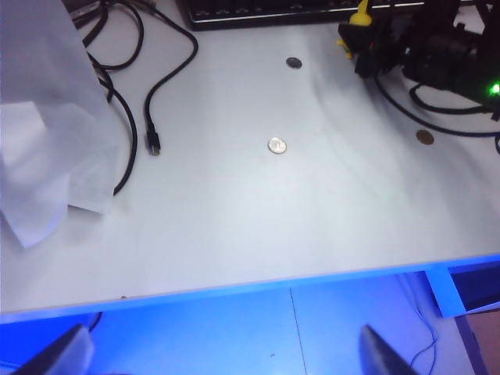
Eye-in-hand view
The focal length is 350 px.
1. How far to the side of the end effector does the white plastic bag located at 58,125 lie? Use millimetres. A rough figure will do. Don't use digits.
one hundred fifty-four millimetres left
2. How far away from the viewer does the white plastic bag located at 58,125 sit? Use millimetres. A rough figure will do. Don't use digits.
two hundred eighty-nine millimetres
